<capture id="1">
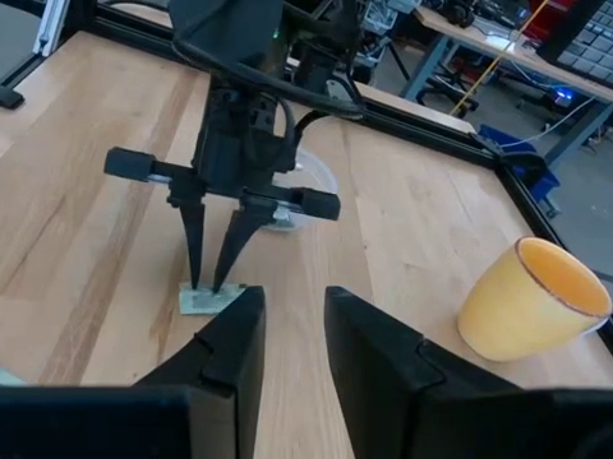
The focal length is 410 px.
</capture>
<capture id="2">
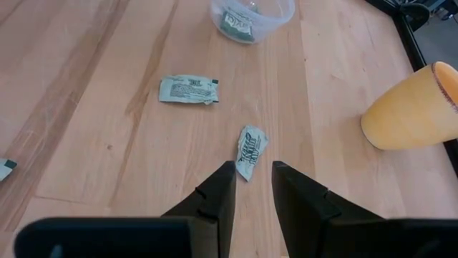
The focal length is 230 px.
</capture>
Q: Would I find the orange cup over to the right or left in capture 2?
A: Right.
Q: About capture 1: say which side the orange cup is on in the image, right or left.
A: Right.
